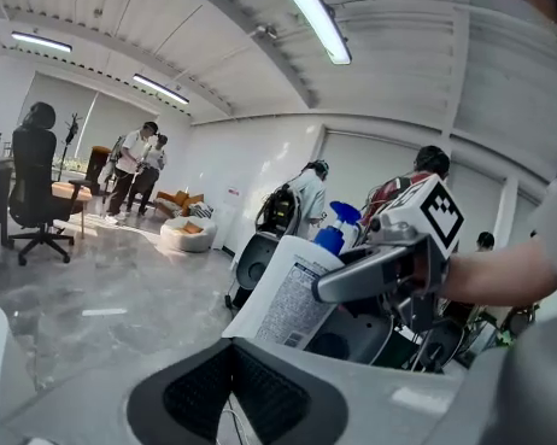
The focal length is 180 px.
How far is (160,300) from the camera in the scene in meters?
1.160

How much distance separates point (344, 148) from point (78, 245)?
3.630m

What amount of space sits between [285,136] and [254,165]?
29.04 inches

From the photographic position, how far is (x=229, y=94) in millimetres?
3266

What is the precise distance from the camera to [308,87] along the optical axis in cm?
249.9

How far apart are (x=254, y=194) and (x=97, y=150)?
3837 millimetres

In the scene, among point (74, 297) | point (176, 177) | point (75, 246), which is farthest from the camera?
point (176, 177)

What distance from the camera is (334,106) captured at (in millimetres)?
2602

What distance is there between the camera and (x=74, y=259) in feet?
3.085

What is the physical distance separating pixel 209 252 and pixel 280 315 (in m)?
2.933

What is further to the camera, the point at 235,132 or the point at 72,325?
the point at 235,132

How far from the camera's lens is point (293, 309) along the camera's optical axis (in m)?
0.163

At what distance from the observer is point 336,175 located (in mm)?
2743

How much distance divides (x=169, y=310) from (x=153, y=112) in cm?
538.2

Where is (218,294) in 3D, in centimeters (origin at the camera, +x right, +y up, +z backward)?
(-59.9, -74.6, -170.2)

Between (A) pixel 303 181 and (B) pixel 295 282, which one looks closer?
(B) pixel 295 282

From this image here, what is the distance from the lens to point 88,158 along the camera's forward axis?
116.29 inches

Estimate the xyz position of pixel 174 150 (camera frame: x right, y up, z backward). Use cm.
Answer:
(-287.7, 219.3, -458.5)

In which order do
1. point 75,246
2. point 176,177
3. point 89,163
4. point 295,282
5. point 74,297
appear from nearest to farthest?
point 295,282 < point 74,297 < point 75,246 < point 89,163 < point 176,177

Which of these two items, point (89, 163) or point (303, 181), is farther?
point (89, 163)

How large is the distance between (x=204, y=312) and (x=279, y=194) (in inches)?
45.04

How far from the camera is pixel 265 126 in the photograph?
3.403 metres

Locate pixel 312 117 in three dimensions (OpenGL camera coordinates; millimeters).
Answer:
(608, 1716, -2909)
